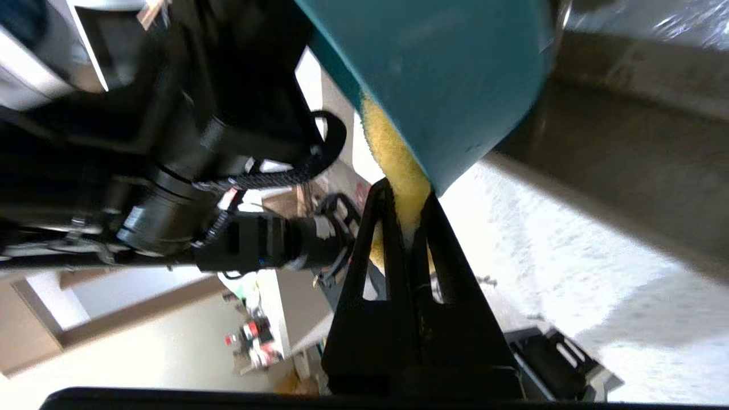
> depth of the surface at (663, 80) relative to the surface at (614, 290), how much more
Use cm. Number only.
11.2
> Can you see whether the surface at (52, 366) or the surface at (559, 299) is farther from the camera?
surface at (52, 366)
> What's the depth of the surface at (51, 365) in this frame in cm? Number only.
279.6
